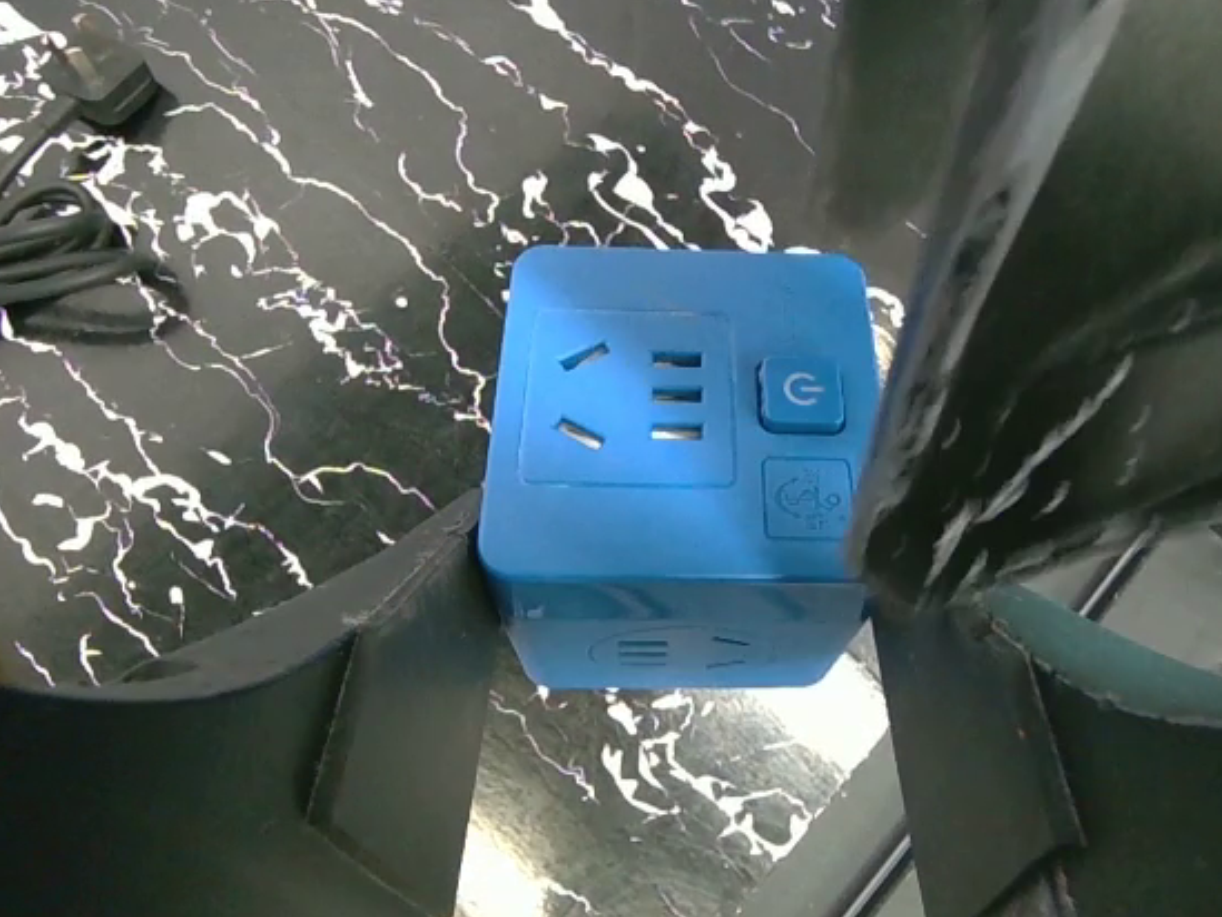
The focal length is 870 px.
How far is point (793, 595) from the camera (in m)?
0.120
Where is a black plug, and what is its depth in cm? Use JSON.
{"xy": [94, 70], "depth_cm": 38.2}
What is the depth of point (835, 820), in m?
0.367
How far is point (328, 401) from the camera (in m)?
0.382
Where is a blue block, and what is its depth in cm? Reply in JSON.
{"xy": [688, 395], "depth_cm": 13.1}
